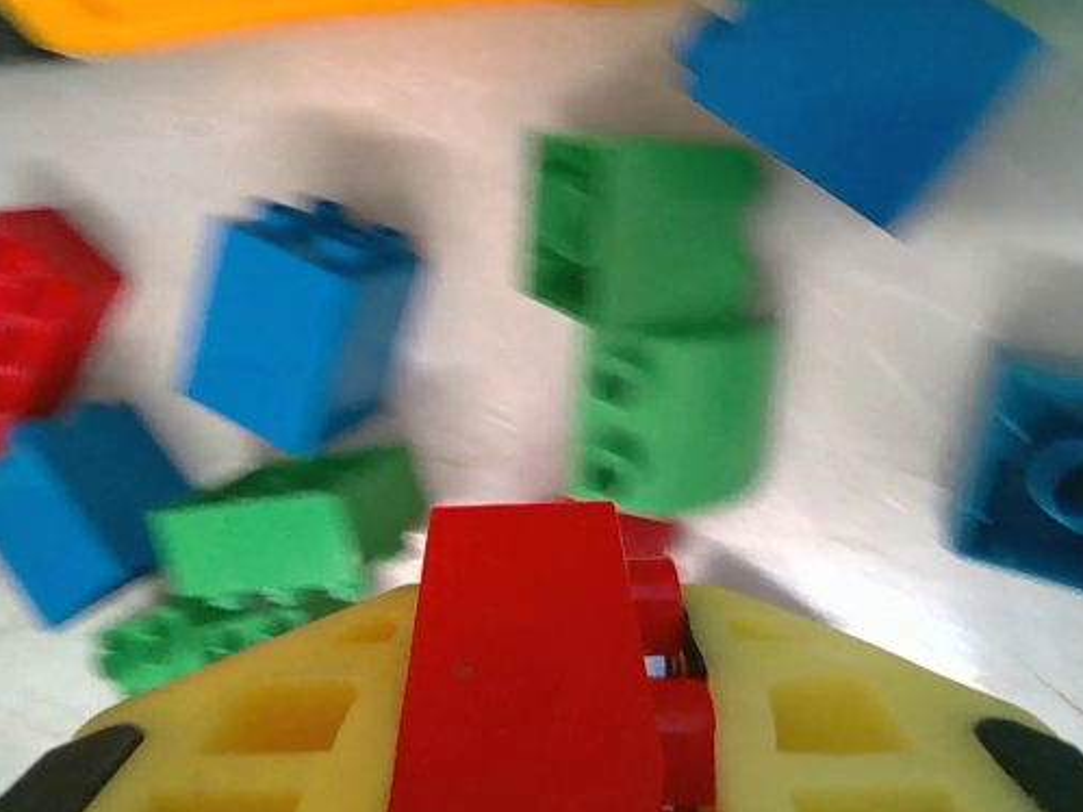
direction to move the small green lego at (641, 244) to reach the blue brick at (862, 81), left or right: right
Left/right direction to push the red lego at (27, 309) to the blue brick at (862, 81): right.
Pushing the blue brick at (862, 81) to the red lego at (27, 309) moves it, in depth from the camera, farther
